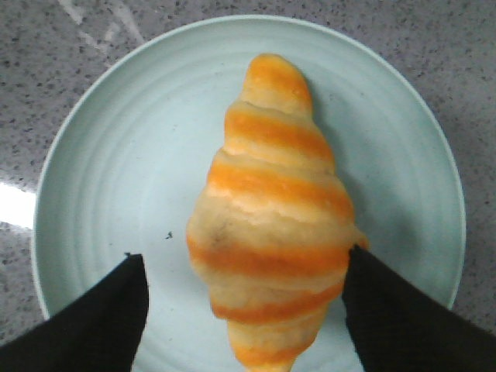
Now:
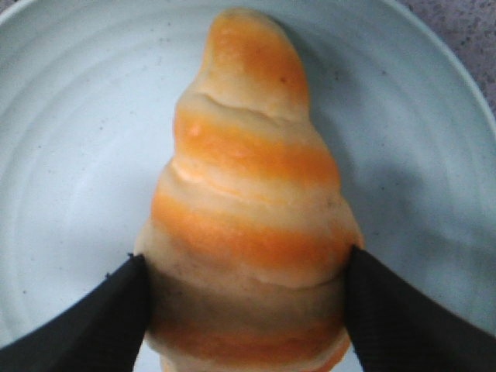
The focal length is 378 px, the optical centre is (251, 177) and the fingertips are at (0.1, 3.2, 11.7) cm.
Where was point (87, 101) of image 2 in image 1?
[167, 111]
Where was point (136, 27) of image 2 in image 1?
[202, 65]
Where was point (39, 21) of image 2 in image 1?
[147, 58]
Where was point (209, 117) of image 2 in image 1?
[249, 112]
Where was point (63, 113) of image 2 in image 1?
[150, 119]
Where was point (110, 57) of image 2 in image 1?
[184, 83]
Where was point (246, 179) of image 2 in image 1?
[272, 148]
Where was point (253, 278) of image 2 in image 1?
[276, 211]
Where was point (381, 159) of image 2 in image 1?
[368, 162]
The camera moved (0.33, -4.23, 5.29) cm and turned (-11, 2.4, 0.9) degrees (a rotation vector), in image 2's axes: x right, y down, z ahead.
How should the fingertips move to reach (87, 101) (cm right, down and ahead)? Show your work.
In image 1: (167, 111)
Lens distortion: small
Corrected for the turn = (167, 111) rotated by (11, -2.4, -0.9) degrees = (143, 33)
Disparity in y = 33 - 101 = -68 px
Pixels from centre = 33 - 177 = -144 px
Depth = (focal length * move down - pixels from centre * move ahead) / disparity = (378 * (-4.23) - (-144) * 5.29) / (-68) = (-1598.94 - (-761.76)) / (-68) = -837.18 / (-68) = 12.3 cm
Right of the camera = (x - centre x) * depth / focal length = (87 - 251) * 12.3 / 378 = -5.3 cm
Down from the camera = (y - centre y) * depth / focal length = (101 - 177) * 12.3 / 378 = -2.5 cm
From the fingertips = (right, down, depth) - fingertips = (-5.3, -2.5, 12.3) - (0.1, 3.2, 11.7) = (-5.4, -5.7, 0.6) cm
Is that point where the fingertips would close? no
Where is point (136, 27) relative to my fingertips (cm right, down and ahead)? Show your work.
In image 1: (202, 65)
Lens distortion: small
Corrected for the turn = (202, 65) rotated by (11, -2.4, -0.9) degrees = (179, -20)
Disparity in y = -20 - 27 = -47 px
Pixels from centre = -20 - 177 = -197 px
Depth = (focal length * move down - pixels from centre * move ahead) / disparity = (378 * (-4.23) - (-197) * 5.29) / (-47) = (-1598.94 - (-1042.13)) / (-47) = -556.81 / (-47) = 11.8 cm
Right of the camera = (x - centre x) * depth / focal length = (136 - 251) * 11.8 / 378 = -3.6 cm
Down from the camera = (y - centre y) * depth / focal length = (27 - 177) * 11.8 / 378 = -4.7 cm
From the fingertips = (right, down, depth) - fingertips = (-3.6, -4.7, 11.8) - (0.1, 3.2, 11.7) = (-3.7, -7.9, 0.1) cm
Is that point where the fingertips would close? no
